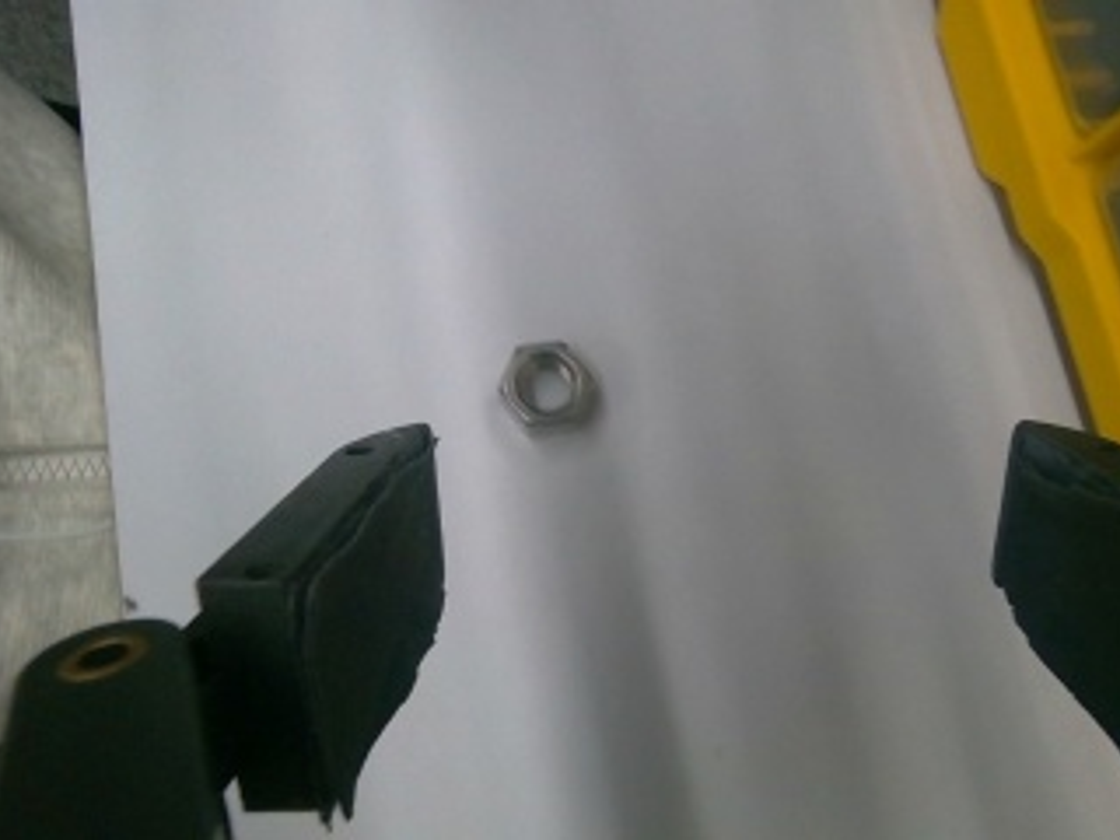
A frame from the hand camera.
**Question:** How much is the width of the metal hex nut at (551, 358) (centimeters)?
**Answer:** 2.4cm.

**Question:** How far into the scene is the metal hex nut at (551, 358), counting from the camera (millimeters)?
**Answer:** 190mm.

